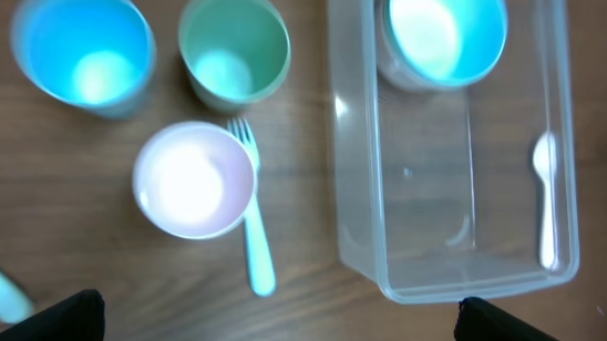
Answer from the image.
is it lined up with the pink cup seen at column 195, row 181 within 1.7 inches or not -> no
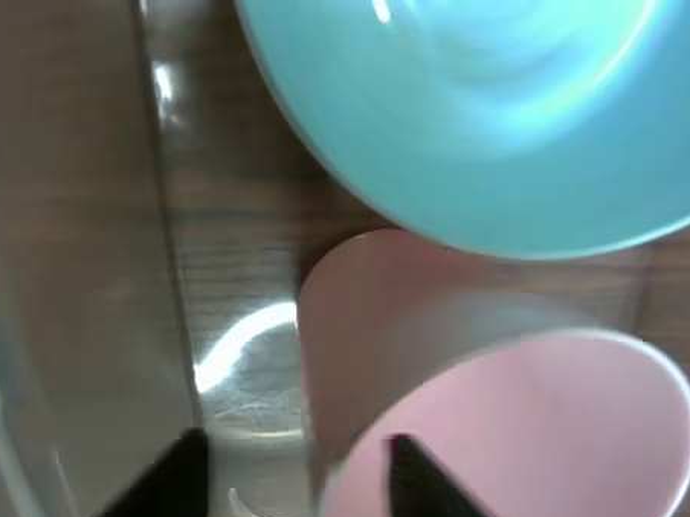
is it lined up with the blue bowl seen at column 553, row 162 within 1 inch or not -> no
